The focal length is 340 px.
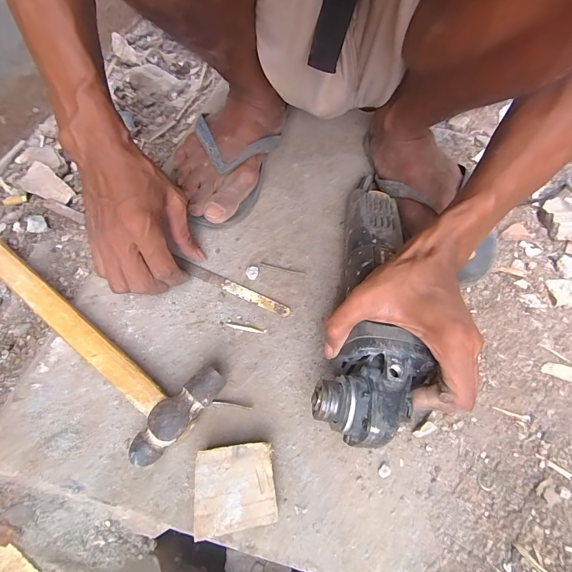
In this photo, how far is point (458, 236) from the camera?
10.45 inches

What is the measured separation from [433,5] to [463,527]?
36.3 cm

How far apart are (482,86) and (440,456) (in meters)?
0.288

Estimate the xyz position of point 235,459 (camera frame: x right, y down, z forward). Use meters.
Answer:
(-0.039, 0.134, 0.261)

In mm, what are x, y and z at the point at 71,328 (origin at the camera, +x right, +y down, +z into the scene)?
(-192, 38, 302)

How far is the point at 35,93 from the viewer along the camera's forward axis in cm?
43.7

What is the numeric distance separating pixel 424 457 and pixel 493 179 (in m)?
0.236

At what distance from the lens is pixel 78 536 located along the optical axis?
248mm

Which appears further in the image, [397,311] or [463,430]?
[463,430]

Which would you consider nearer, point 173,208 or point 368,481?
point 368,481

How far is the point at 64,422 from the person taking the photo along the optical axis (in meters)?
0.279

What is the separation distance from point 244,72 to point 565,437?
457mm

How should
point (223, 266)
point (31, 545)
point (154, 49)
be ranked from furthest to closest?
point (154, 49)
point (223, 266)
point (31, 545)

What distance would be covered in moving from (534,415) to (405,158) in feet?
0.967

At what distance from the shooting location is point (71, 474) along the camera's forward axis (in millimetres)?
262

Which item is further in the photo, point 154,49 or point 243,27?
point 154,49

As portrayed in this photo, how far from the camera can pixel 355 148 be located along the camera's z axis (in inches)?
18.79

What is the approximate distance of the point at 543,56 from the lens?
0.563ft

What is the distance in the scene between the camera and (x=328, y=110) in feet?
1.234

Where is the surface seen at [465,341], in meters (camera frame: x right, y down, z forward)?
(0.120, 0.037, 0.226)

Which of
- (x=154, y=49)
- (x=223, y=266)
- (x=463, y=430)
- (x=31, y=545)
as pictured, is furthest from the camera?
(x=154, y=49)

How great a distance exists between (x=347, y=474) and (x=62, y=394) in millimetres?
251

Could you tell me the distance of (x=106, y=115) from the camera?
0.930 feet
